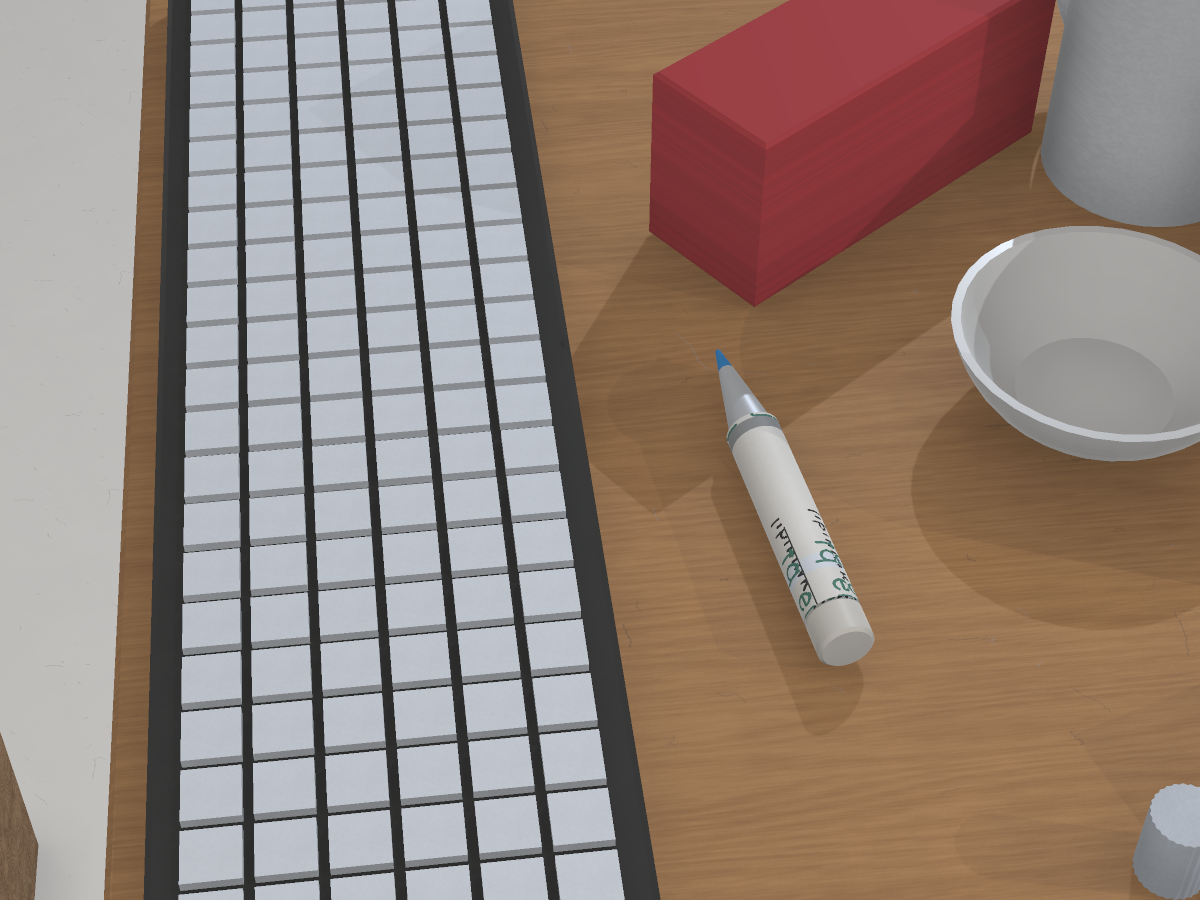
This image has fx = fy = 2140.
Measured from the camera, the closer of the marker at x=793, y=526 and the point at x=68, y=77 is the marker at x=793, y=526.
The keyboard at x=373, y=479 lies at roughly 63.9 centimeters from the camera.
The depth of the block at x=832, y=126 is 68.2 centimeters.
